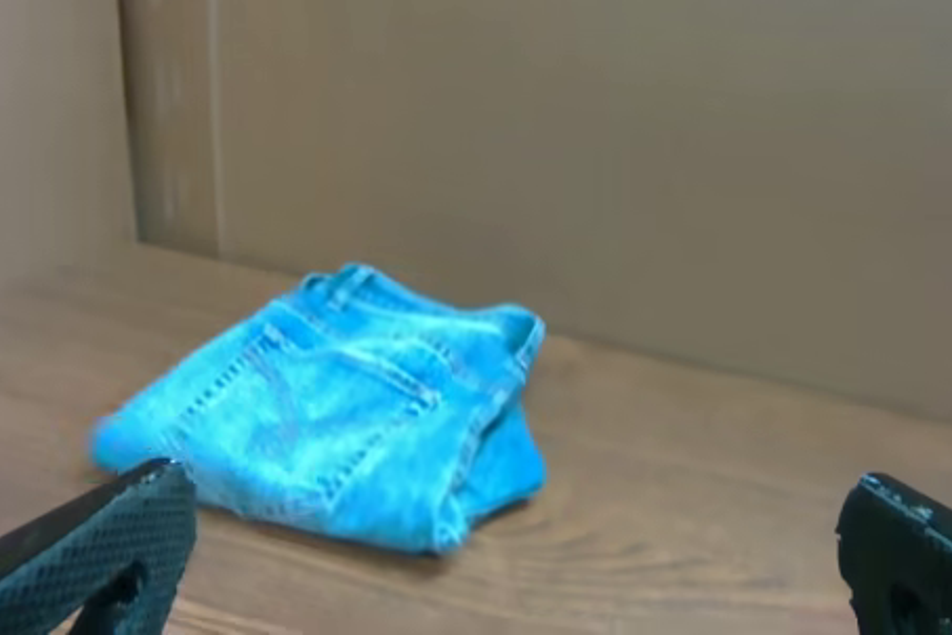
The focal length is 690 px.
The straight-line distance between the gripper tips and the light-blue denim jeans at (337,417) is 360 millimetres.
